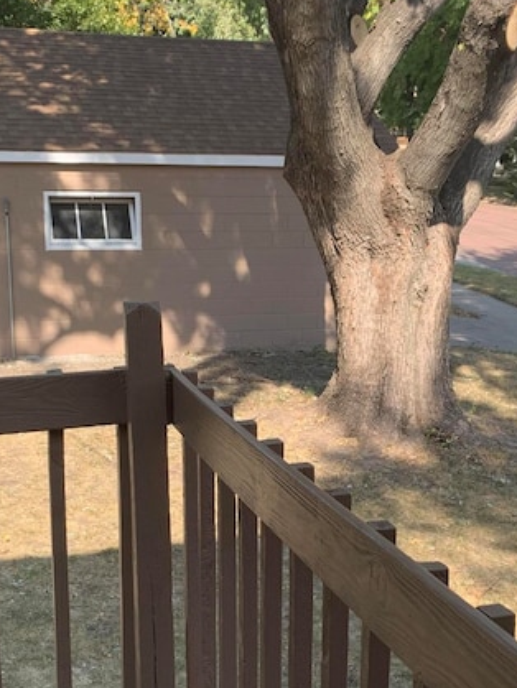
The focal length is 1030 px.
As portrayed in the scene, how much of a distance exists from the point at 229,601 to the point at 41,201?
422 inches

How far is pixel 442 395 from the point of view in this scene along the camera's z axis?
8.82 m

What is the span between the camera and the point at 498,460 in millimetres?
8438

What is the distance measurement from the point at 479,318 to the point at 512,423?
21.9ft

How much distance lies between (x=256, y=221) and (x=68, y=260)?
246cm

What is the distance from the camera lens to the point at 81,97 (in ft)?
44.7

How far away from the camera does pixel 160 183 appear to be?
43.1ft

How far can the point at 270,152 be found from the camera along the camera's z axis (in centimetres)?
1335

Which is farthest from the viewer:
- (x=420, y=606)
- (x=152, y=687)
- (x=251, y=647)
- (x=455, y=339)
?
(x=455, y=339)

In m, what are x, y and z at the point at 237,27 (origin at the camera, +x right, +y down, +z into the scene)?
(-1.03, -16.50, 56.14)

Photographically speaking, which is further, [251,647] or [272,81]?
[272,81]

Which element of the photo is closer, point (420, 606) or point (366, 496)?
point (420, 606)

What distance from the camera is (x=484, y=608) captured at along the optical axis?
142cm

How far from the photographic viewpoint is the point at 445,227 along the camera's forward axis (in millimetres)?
8538

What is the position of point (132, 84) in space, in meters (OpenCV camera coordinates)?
(-1.66, -3.41, 14.19)

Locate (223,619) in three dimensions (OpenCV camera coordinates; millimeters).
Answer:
(-91, 706, 2586)

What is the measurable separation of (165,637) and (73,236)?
34.3 ft

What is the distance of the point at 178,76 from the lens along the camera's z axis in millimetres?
14576

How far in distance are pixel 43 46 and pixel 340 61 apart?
8.08 m

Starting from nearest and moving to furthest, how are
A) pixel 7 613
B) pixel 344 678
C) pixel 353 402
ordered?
1. pixel 344 678
2. pixel 7 613
3. pixel 353 402

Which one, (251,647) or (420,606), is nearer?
(420,606)

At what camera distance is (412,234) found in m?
8.35

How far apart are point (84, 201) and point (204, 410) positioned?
1072 centimetres
